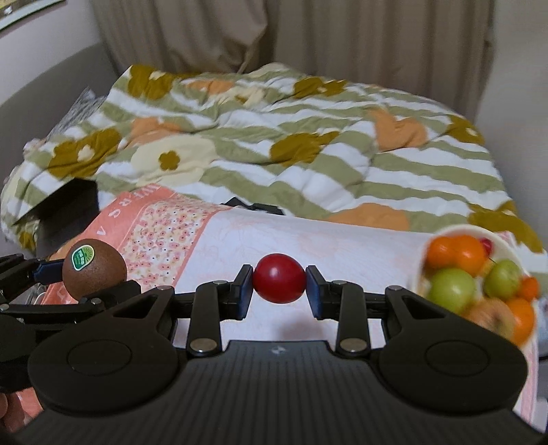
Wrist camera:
> Which is nearer to us in this shot, the point at [487, 221] or the point at [292, 288]?
the point at [292, 288]
> Is the point at [237, 13] nearer to the point the photo was taken from than the point at [257, 63]? (yes/no)
yes
> What's nearer the camera in this picture, the point at [223, 42] or the point at [251, 112]?
the point at [251, 112]
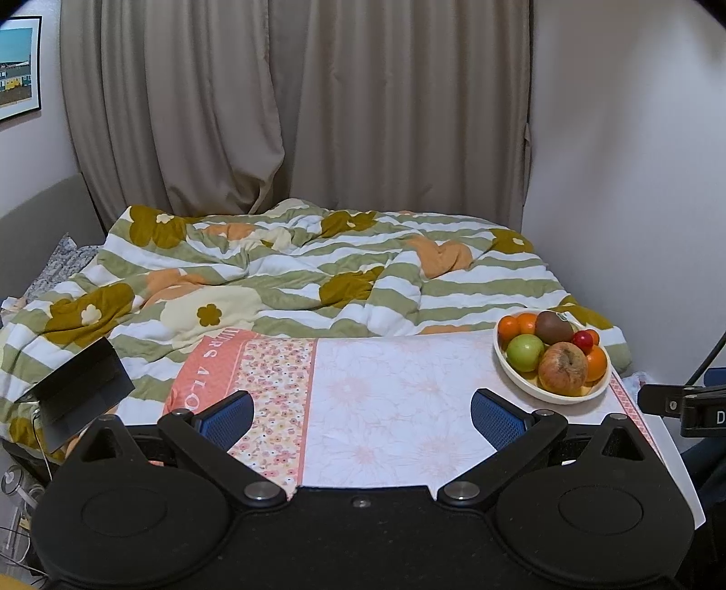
> Which is nearer to us in this shot, the point at [272, 41] or the point at [90, 356]?
the point at [90, 356]
> Is the point at [355, 373] nearer to the point the photo was taken from than the point at [405, 189]? (yes/no)
yes
> What's nearer the camera in this picture, the point at [467, 204] or the point at [226, 345]?
the point at [226, 345]
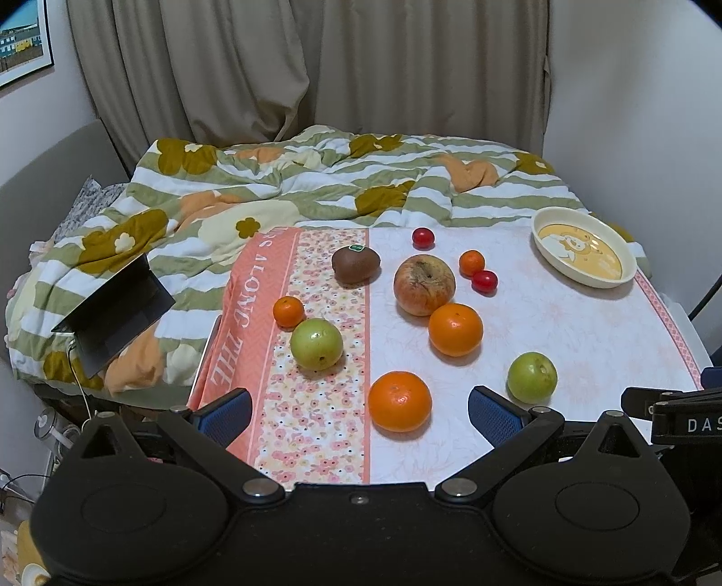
> Which is nearer to us in this shot, the point at [556, 224] or the point at [416, 147]?
the point at [556, 224]
> Is the point at [552, 134] nearer to the point the photo was taken from than the point at [592, 394]? (yes/no)
no
> What's nearer the camera in this picture, the point at [384, 204] or the point at [540, 284]?
the point at [540, 284]
